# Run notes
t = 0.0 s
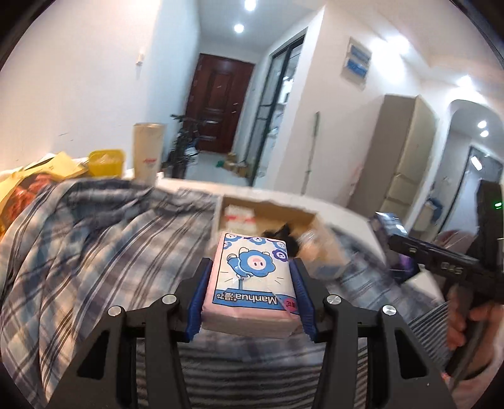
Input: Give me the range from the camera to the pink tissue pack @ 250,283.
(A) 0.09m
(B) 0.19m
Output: A
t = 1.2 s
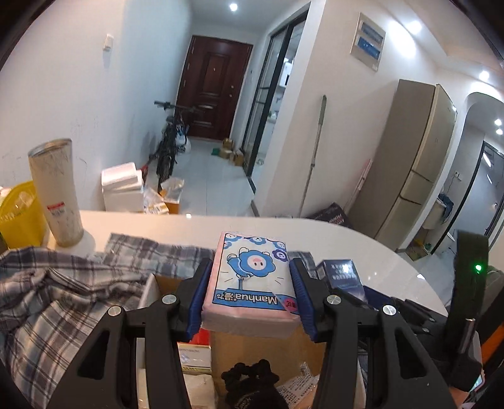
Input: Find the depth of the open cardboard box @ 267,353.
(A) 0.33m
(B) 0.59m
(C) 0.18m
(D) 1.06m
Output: C
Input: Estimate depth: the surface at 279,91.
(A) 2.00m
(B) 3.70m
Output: A
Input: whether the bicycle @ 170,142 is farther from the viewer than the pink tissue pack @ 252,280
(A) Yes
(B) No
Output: A
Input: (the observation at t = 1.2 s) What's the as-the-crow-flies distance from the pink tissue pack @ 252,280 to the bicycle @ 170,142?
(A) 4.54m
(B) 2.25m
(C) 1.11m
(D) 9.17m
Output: B
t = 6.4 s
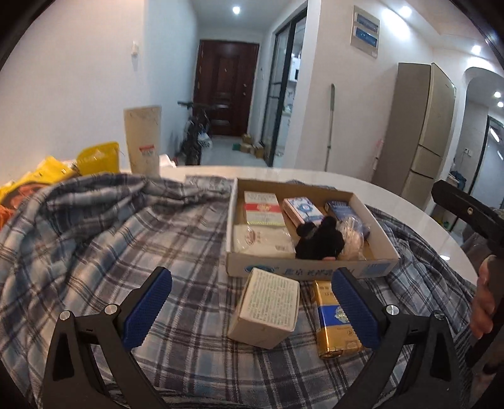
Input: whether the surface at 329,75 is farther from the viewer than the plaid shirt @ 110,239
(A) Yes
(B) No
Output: A
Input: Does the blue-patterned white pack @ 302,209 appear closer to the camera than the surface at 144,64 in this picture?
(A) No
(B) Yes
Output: B
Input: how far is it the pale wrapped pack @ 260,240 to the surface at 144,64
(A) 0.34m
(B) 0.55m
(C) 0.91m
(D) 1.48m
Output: D
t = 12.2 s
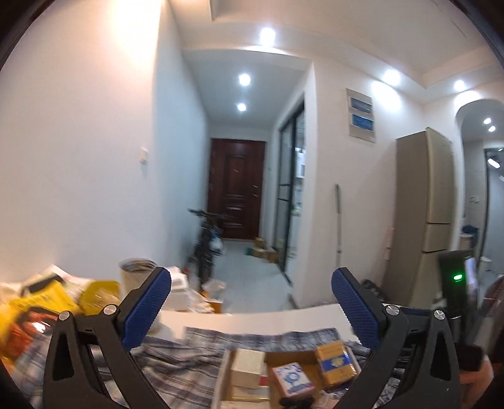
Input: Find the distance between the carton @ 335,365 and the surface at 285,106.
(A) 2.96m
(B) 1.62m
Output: A
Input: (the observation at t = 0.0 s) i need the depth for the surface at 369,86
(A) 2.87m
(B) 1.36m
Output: B
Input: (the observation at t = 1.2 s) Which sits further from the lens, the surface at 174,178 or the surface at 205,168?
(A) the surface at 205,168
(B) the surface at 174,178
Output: A
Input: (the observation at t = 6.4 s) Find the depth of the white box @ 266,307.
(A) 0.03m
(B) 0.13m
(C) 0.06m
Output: B
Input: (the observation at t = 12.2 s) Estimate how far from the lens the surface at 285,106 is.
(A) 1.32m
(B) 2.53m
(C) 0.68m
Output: B
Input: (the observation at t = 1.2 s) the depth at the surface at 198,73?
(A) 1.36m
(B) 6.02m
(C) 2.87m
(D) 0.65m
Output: C
